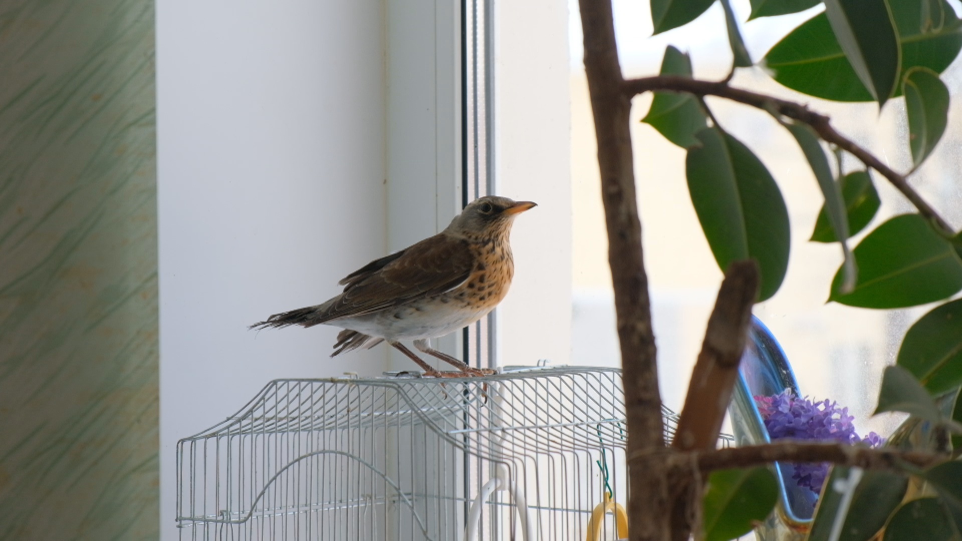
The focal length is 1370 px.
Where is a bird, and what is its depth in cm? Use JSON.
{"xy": [422, 288], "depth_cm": 113.2}
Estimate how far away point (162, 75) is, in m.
1.169
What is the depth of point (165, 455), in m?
1.161
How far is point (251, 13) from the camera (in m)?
1.243
